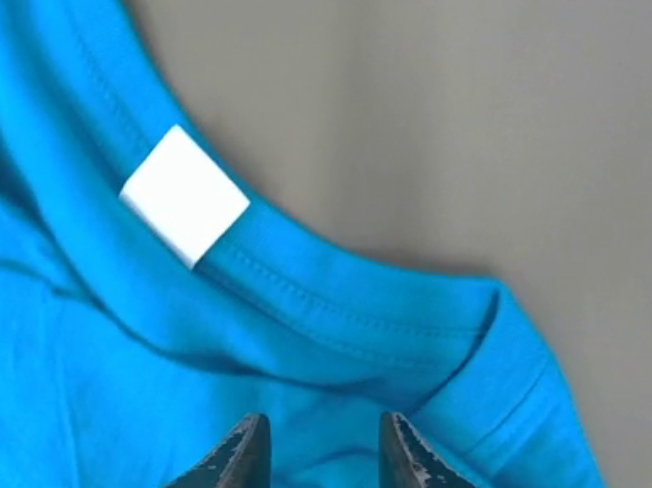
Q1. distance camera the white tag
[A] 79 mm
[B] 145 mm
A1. [B] 145 mm

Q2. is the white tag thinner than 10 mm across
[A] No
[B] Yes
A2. [A] No

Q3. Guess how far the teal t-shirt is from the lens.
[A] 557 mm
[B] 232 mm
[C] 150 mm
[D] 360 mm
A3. [C] 150 mm

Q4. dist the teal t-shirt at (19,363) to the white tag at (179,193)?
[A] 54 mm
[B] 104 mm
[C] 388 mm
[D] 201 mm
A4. [A] 54 mm

